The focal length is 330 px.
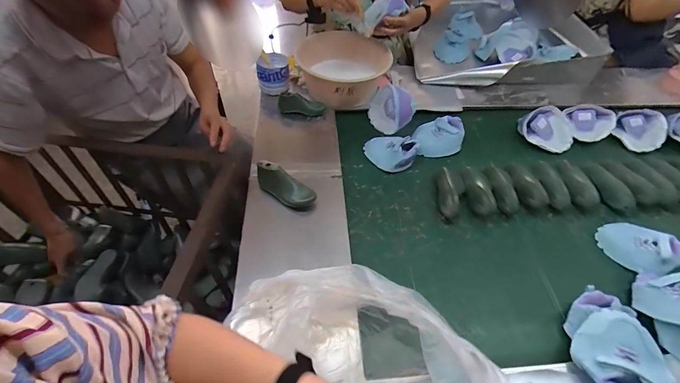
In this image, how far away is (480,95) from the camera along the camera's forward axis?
116.0cm

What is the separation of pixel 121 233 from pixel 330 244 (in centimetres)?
75.3

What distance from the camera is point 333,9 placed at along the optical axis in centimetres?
106.9

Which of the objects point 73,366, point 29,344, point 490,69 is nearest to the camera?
point 29,344

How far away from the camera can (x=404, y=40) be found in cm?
136.1

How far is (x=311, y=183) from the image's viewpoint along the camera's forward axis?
2.864ft

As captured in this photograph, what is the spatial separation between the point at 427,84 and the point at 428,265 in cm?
68.8

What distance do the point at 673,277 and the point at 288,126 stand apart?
1013 mm

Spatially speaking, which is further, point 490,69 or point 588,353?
point 490,69

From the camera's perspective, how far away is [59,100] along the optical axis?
0.782 metres

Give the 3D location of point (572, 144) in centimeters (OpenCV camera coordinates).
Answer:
(71.2, -14.2, 101.7)

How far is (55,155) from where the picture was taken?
1011 mm

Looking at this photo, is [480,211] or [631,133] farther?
[631,133]

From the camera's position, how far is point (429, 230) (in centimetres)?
82.1

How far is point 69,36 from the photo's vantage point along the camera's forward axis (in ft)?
2.396

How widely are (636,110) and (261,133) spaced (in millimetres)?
1218

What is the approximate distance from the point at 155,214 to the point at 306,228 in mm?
640

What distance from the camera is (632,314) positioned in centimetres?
64.4

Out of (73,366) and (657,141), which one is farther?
(657,141)

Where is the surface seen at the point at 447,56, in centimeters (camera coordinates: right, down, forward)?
(41.6, -52.0, 128.5)

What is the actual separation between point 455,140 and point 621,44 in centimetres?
89.0

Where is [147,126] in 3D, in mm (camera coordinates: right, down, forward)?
(-539, -182, 932)

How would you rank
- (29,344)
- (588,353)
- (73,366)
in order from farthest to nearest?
(588,353)
(73,366)
(29,344)
